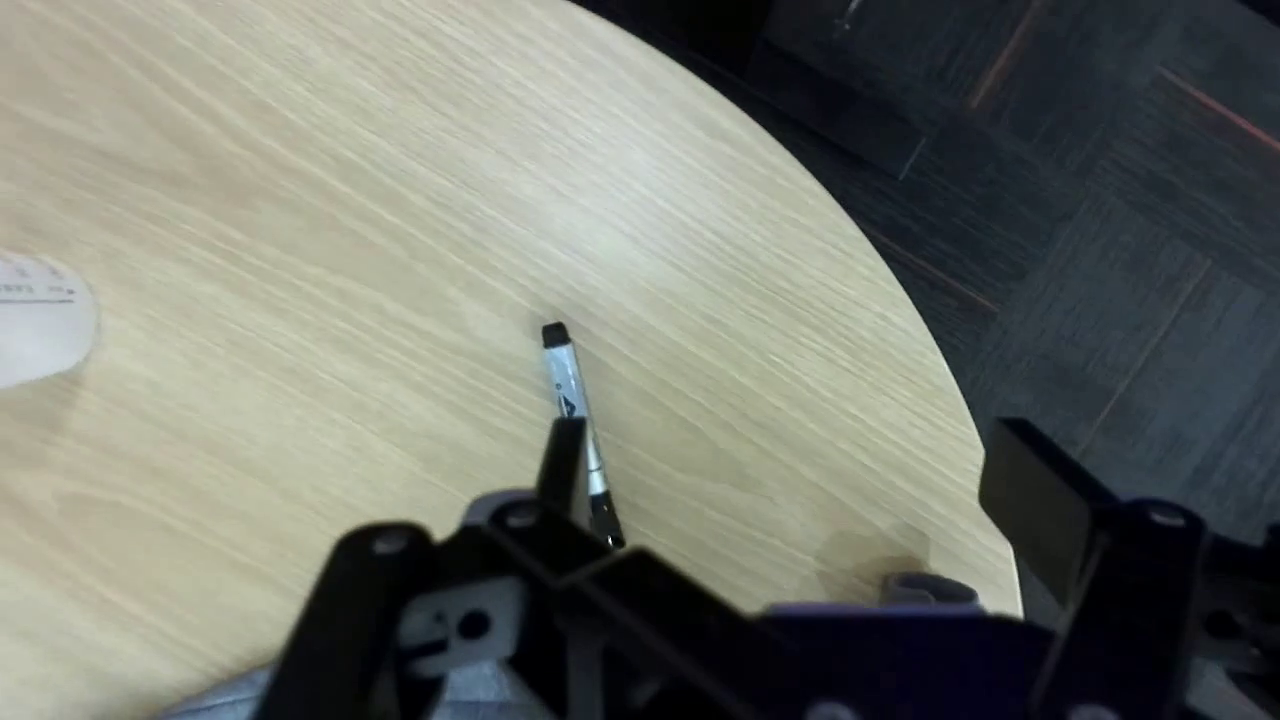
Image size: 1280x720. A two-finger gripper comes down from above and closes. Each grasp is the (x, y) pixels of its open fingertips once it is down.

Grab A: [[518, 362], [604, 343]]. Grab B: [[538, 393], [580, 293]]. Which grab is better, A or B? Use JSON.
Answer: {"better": "A", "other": "slips"}

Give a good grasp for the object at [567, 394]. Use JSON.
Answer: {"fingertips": [[530, 367], [596, 355]]}

